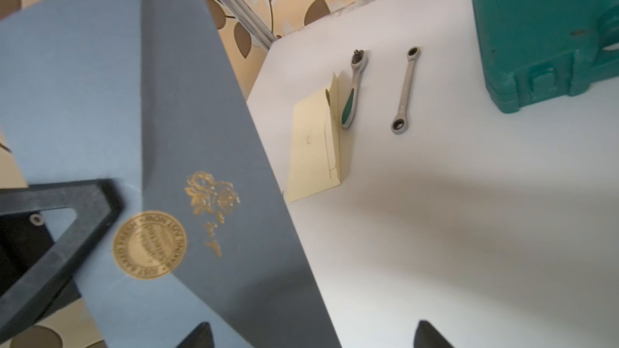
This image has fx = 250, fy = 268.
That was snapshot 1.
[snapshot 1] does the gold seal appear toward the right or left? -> Left.
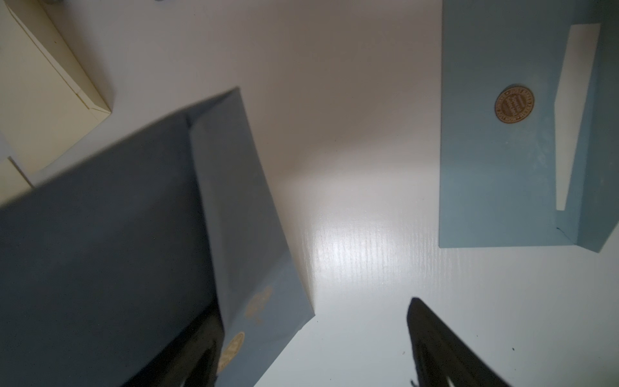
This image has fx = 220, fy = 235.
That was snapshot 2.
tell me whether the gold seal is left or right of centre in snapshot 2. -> Right.
